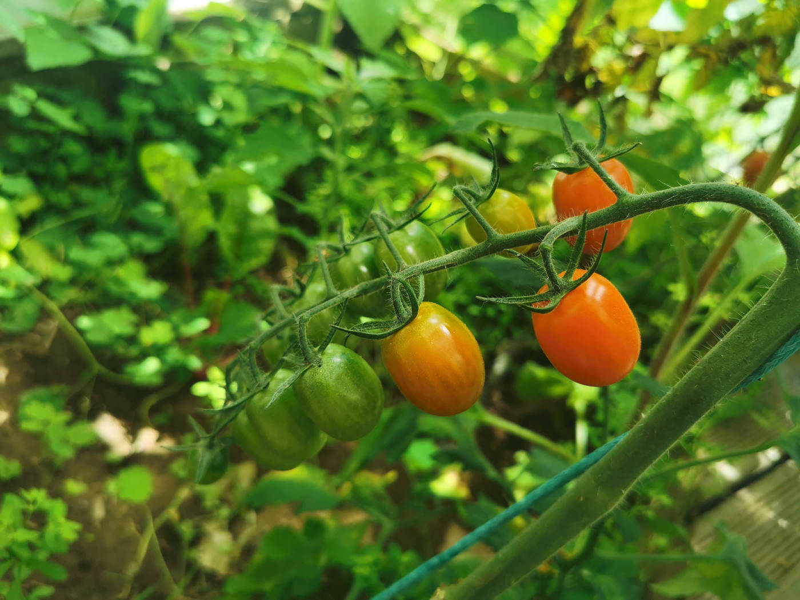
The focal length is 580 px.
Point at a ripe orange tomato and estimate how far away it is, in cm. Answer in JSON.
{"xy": [590, 333], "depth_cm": 16.3}
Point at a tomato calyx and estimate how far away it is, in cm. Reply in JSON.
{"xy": [550, 270], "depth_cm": 15.4}
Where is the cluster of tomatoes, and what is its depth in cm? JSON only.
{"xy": [438, 335], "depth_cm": 17.4}
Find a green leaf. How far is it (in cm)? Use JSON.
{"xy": [518, 122], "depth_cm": 23.3}
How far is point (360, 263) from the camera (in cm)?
21.0
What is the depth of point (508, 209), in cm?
20.1
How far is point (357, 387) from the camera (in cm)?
18.5
